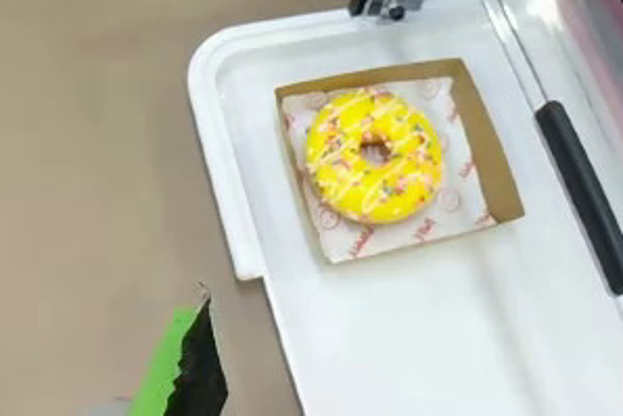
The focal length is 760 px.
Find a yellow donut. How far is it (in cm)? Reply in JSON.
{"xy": [373, 193], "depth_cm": 48.4}
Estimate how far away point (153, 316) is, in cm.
44.7
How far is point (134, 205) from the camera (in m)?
0.478
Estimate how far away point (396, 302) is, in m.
0.485
